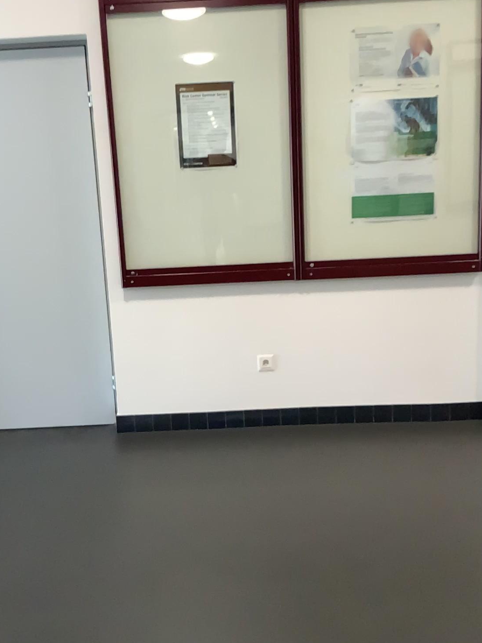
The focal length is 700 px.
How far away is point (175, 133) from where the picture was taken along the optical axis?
11.2 ft

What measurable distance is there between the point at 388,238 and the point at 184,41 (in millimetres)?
1395

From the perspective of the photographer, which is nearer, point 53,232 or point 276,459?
point 276,459

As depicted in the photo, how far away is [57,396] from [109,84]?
5.53 ft

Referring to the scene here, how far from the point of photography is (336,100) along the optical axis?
133 inches

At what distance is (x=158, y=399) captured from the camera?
3.77 metres

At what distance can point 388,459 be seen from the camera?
331 centimetres

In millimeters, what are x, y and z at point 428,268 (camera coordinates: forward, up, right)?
(3595, 270, 951)

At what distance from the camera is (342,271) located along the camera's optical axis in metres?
3.59

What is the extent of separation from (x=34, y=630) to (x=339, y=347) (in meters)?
2.07

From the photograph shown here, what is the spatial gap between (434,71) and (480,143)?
418mm

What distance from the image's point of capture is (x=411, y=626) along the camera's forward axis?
2.17 meters

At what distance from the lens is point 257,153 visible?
3.45m

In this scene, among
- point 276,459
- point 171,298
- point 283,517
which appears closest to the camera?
point 283,517

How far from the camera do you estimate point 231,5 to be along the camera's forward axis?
3271 mm

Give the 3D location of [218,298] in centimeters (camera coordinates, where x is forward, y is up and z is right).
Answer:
(364, 12, -12)

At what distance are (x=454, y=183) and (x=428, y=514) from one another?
1.62m

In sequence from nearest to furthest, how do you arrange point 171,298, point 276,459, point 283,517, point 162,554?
1. point 162,554
2. point 283,517
3. point 276,459
4. point 171,298

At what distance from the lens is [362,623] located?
2.19 metres

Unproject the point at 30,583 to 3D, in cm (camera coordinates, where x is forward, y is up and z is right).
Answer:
(243, -90, -73)

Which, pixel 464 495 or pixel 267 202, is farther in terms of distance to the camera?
pixel 267 202

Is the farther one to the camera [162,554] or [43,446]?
[43,446]

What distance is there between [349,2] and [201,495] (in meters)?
2.36
